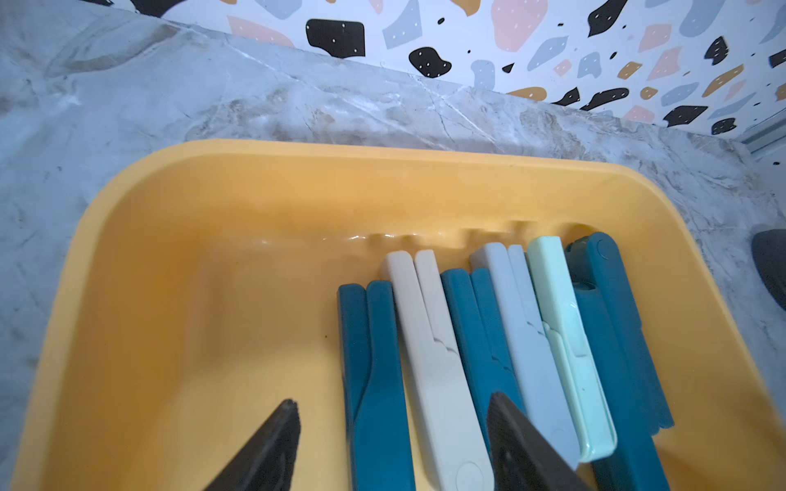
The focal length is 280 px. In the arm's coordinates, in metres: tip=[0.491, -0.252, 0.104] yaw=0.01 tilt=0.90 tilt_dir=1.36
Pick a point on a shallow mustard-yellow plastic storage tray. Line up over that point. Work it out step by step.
Shallow mustard-yellow plastic storage tray: at (222, 239)
Going straight down, the gripper lands at: (359, 400)
Gap right in the image: about -0.086 m
Gap up in the image: about 0.083 m
Image right, in the arm's axes = (cos(yaw), sin(yaw)) = (cos(0.01), sin(0.01)) = (1.000, 0.010)
Image up, in the arm's axes = (-sin(yaw), cos(yaw)) = (-0.010, 1.000)
Move = gap right * image right + gap up * image up = -0.086 * (1.000, 0.010) + 0.083 * (-0.010, 1.000) = (-0.087, 0.082) m
Target = tip + move = (0.491, -0.252) + (-0.087, 0.082) = (0.404, -0.170) m
Length of the move = sqrt((-0.087)^2 + 0.082^2) = 0.120 m
Lined up before moving (within 0.02 m)? 0.120 >= 0.02, so no
